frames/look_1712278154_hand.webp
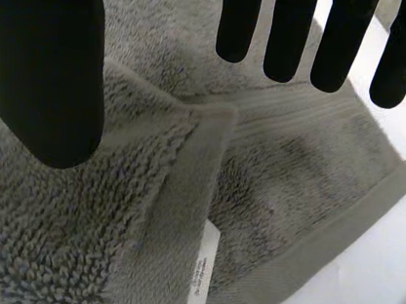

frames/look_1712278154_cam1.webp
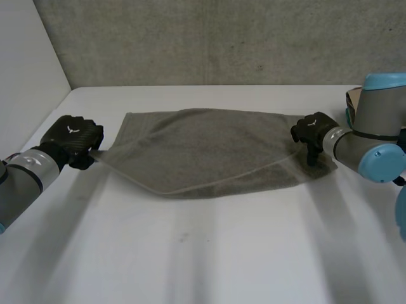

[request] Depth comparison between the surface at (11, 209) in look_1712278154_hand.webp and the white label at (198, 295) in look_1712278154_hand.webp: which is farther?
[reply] the white label at (198, 295) in look_1712278154_hand.webp
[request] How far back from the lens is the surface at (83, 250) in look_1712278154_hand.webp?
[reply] ~4 inches
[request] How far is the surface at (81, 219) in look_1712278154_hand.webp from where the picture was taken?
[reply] ~4 inches
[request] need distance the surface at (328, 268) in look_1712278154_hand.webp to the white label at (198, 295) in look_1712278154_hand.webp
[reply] ~3 inches
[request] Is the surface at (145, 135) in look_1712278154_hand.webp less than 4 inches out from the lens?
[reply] no
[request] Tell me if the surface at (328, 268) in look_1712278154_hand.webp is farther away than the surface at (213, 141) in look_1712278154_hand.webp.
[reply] yes
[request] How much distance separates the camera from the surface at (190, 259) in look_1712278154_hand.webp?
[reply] ~4 inches
